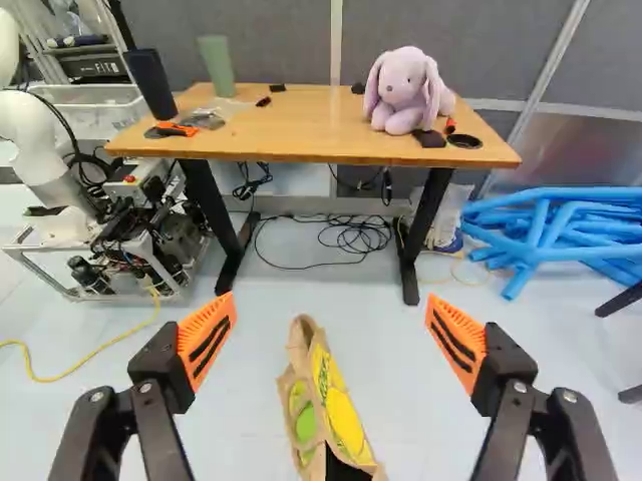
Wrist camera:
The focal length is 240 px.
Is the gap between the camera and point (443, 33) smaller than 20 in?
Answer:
No
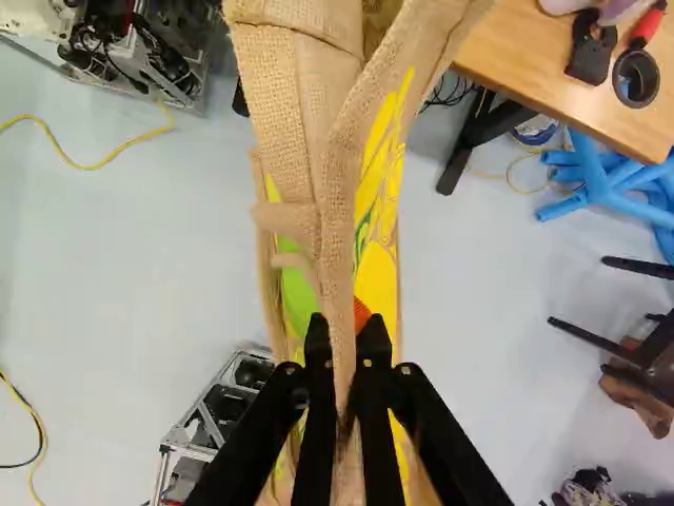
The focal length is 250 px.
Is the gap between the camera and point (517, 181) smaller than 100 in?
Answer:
Yes
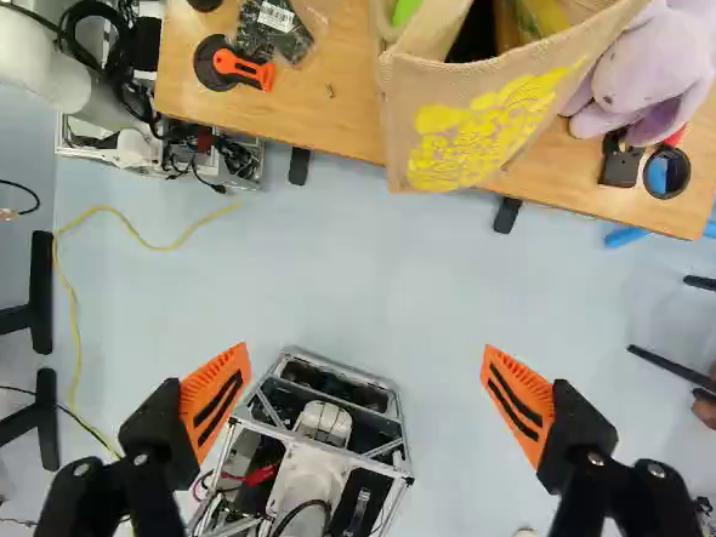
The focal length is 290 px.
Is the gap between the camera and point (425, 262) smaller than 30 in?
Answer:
No
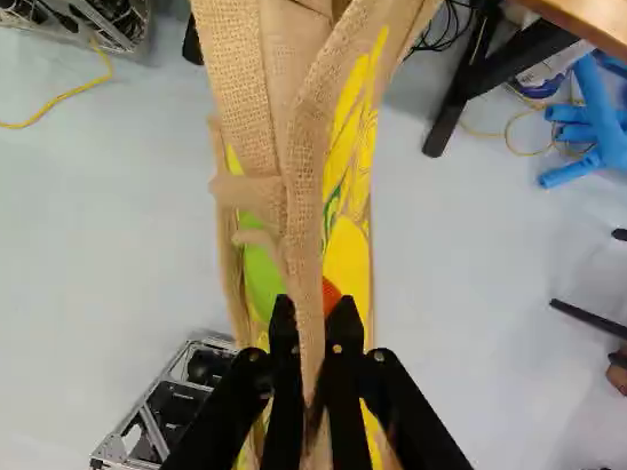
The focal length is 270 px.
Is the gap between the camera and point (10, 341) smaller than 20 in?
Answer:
No
